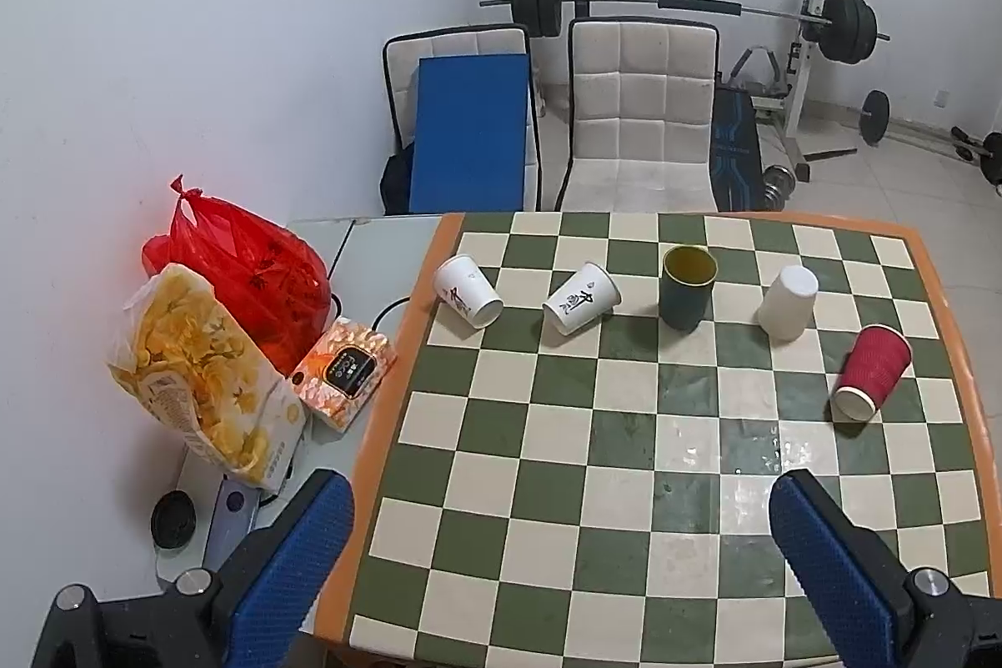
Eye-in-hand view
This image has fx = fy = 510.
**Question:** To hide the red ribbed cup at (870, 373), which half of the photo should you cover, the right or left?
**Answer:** right

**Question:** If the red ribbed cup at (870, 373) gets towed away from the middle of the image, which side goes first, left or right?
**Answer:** right

